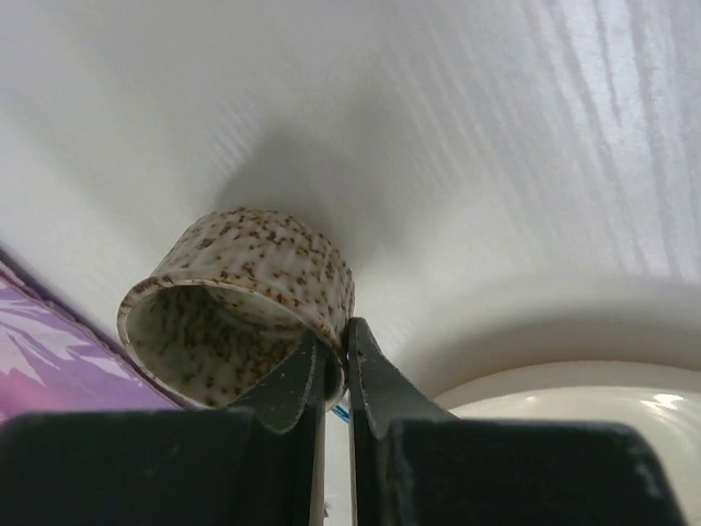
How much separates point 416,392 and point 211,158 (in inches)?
4.03

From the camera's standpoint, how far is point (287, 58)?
0.383 feet

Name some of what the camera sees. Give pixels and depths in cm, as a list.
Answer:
- small speckled cream-and-brown ceramic cup (241, 301): 16.2 cm

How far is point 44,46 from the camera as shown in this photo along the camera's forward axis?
127mm

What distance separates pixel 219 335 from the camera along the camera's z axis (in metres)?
0.16

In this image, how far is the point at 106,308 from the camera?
0.682ft

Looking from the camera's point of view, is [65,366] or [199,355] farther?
[65,366]

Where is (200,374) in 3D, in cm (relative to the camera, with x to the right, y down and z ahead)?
(-5.3, 3.8, 15.3)

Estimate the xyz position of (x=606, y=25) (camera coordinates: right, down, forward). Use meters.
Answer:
(0.060, -0.056, 0.099)

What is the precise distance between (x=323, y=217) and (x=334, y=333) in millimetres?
48

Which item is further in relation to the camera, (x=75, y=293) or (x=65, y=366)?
(x=65, y=366)

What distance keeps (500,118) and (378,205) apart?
0.148 ft

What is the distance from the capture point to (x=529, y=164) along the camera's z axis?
0.407ft

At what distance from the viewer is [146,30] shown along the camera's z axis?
119mm

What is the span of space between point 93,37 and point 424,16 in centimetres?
9.4

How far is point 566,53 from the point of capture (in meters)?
0.10

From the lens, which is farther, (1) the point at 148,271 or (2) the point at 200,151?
(1) the point at 148,271

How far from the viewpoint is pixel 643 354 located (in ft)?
0.54
